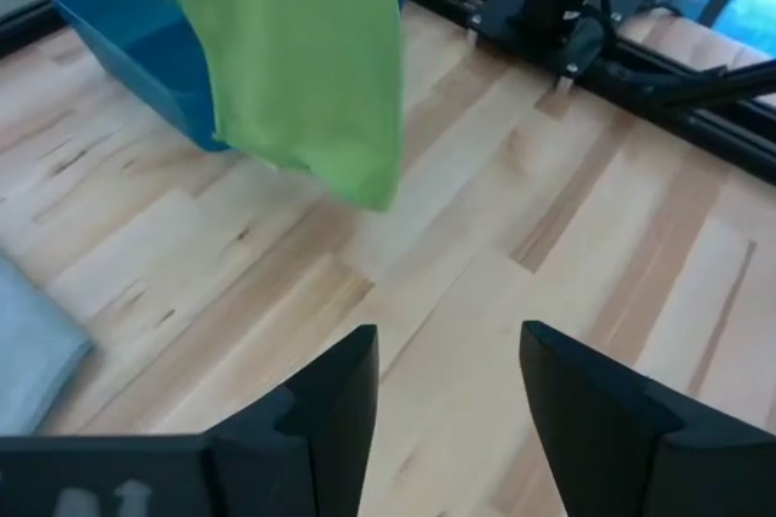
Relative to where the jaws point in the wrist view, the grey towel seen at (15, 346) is 8.6 cm down.
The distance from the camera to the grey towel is 27.7 cm.
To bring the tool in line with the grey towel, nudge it left.
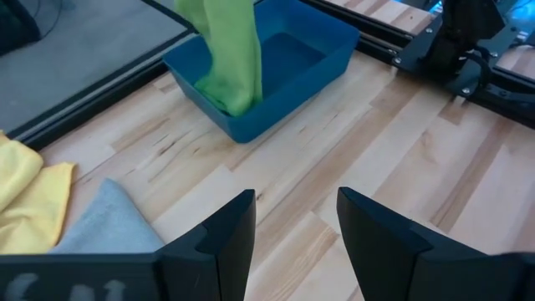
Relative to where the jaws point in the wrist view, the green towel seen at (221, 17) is 9.7 cm up.
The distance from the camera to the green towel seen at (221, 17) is 31.5 cm.
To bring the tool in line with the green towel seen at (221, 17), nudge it left.
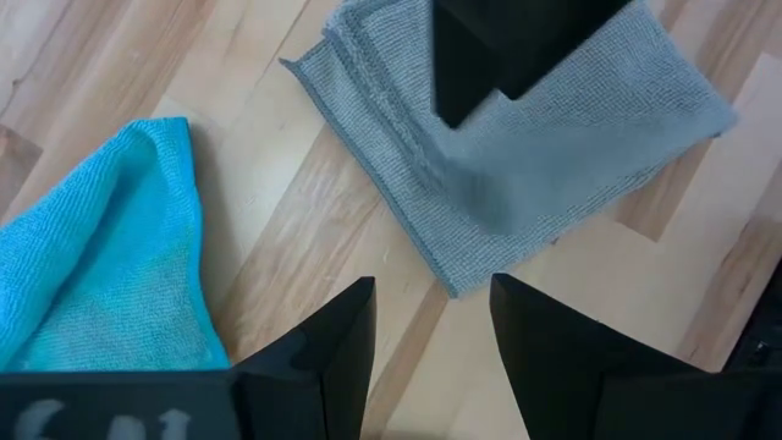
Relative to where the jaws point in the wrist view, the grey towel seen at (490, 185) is 0.8 cm up.
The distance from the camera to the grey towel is 19.1 cm.
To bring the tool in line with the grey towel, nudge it right.
